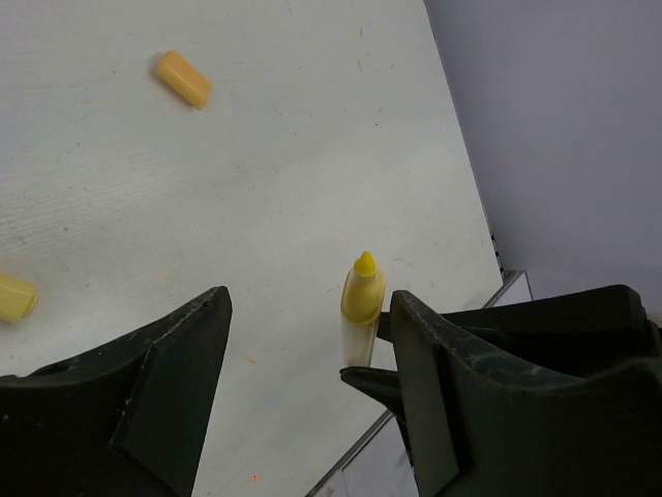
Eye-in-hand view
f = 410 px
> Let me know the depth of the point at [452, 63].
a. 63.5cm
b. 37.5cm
a
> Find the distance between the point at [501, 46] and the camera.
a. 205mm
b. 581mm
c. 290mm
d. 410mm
b
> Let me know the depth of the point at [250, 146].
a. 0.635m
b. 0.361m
b
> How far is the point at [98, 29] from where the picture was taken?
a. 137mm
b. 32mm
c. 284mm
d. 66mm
c
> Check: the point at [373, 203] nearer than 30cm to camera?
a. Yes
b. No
b
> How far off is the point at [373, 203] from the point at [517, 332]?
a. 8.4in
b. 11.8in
b
